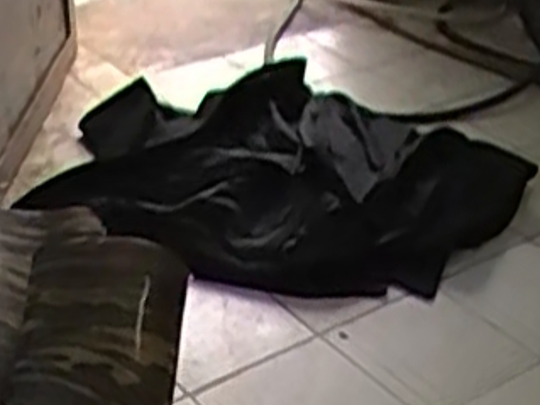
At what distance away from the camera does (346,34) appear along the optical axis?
222.9 centimetres

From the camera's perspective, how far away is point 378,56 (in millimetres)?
2146

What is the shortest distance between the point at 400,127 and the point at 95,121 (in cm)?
51.8

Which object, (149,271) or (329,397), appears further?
(329,397)

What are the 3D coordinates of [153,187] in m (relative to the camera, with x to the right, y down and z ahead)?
(-0.179, -0.023, 1.658)

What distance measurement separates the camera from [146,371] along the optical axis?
1.107 meters

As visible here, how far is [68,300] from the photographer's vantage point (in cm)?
113.1

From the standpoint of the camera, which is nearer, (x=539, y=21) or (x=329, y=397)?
(x=329, y=397)

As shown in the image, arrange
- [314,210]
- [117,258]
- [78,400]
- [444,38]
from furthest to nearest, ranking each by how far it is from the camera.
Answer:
[444,38] > [314,210] > [117,258] > [78,400]

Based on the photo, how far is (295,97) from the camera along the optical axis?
6.170 ft

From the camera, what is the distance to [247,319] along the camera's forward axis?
142.8 cm

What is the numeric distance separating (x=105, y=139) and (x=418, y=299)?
25.16 inches

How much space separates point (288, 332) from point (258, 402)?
6.06 inches

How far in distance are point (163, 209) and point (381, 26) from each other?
2.957 ft

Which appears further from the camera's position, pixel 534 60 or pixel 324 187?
pixel 534 60

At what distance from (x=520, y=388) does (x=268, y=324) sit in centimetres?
33.1

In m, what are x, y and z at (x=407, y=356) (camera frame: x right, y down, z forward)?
(0.177, 0.198, 1.398)

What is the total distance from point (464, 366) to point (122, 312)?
0.488 m

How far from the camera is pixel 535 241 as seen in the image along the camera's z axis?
1.652m

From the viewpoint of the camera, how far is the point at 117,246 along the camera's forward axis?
1.201 meters

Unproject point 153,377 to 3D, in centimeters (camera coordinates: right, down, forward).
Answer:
(-11.9, 17.8, 111.0)

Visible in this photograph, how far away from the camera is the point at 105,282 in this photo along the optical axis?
1150 mm

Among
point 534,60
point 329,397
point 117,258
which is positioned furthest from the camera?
point 534,60
